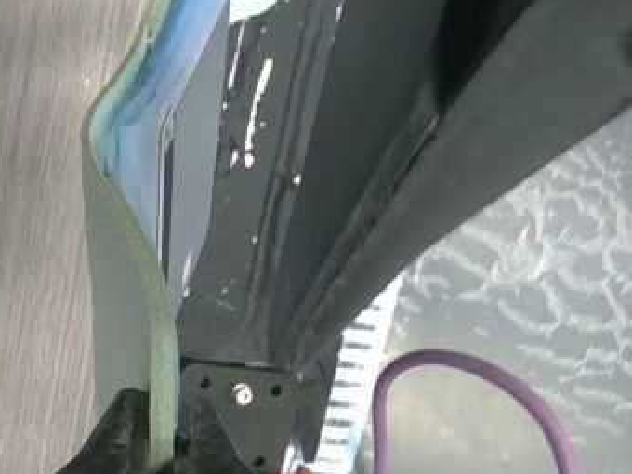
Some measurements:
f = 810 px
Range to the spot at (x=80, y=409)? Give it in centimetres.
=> 37.7 centimetres
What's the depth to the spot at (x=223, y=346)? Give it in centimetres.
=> 40.5 centimetres
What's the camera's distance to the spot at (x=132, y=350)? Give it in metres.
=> 0.131 metres
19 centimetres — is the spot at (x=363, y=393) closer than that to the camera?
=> No
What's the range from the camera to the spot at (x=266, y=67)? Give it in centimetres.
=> 39.3 centimetres
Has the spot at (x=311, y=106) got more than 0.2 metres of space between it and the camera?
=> Yes
